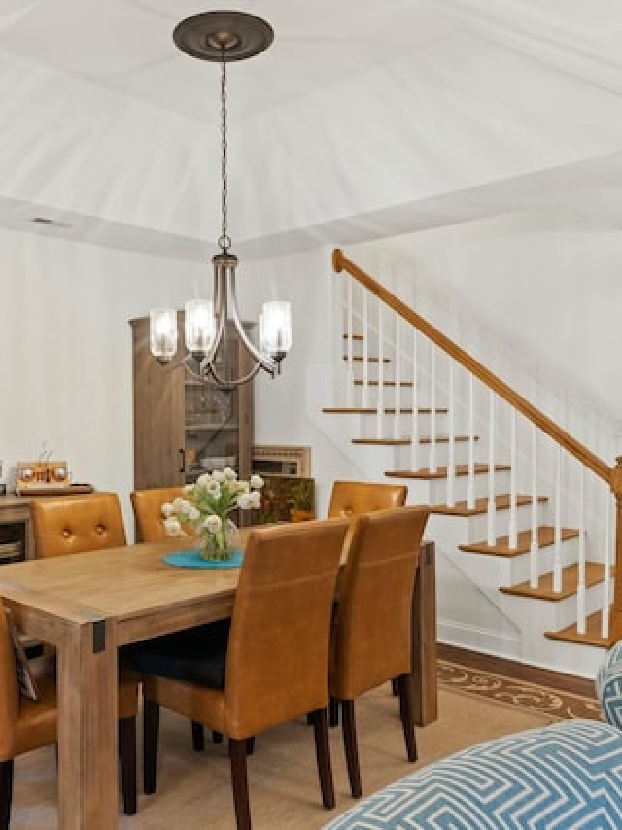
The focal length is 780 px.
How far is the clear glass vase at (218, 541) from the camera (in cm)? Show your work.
Opposite edges: (214, 515), (214, 562)
True span ~ 18.1 cm
Apparent span = 562 - 515 = 47 px
Depth = focal length * true span / apparent span = 780 * 18.1 / 47 = 300.4 cm
